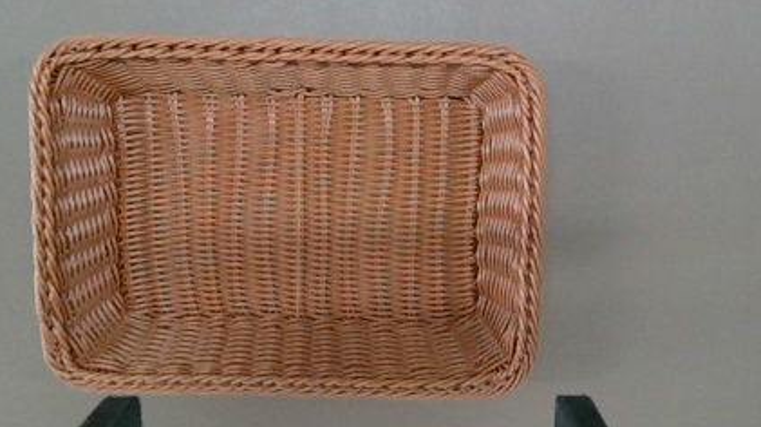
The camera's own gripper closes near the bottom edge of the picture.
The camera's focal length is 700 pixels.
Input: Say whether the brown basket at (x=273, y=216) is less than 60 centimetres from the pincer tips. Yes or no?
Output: yes
